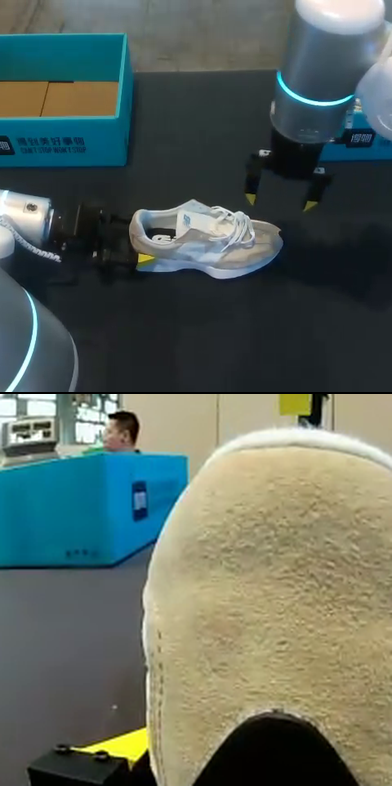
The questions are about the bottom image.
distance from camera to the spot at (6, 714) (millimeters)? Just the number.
192
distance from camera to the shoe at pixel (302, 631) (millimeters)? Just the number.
75
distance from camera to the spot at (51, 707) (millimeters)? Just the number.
199
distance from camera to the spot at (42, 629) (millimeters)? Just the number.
304
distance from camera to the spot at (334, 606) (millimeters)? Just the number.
73
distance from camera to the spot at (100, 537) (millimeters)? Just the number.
469
